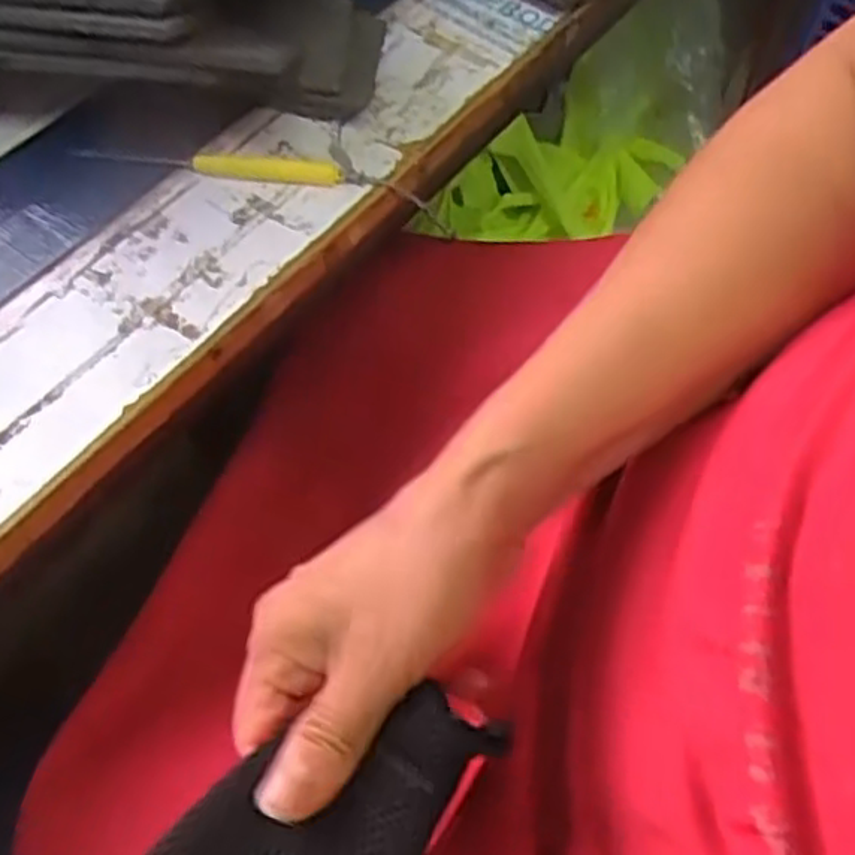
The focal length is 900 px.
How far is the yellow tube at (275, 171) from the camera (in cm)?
46.0
